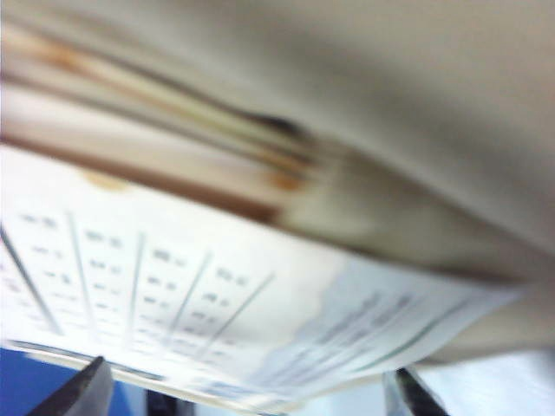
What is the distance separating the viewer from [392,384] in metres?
0.092

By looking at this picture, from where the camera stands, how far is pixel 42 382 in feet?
1.448

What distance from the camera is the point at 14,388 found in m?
0.427

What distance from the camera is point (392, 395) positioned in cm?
9.2

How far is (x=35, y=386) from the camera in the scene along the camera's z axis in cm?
43.7

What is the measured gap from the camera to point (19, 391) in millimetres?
428

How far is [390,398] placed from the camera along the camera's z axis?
9.3 centimetres
